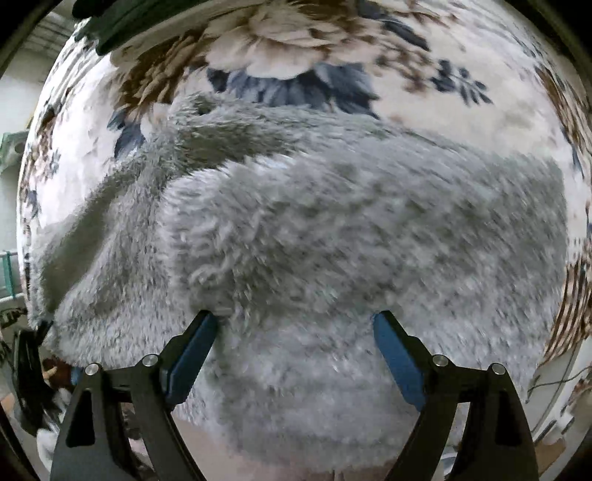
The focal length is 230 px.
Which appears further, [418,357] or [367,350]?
[367,350]

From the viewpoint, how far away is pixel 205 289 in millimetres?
112

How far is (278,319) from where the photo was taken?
110 millimetres

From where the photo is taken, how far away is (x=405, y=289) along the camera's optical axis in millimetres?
104

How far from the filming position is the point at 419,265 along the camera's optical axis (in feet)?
0.34

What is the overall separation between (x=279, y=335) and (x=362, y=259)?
5.5 cm

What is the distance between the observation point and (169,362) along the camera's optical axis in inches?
2.72

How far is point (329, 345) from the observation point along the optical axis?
0.346ft

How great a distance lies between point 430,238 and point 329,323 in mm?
68

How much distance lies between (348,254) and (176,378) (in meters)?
0.09

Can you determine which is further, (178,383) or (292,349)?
(292,349)

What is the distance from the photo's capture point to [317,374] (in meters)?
0.10

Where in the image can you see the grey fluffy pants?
(314, 240)

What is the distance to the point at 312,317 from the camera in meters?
0.11

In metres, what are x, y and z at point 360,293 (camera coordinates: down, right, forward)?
(0.021, 0.034, 0.106)

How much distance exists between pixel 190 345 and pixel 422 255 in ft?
0.39

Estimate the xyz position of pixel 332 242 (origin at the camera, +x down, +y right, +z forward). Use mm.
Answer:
(-4, 19, 106)
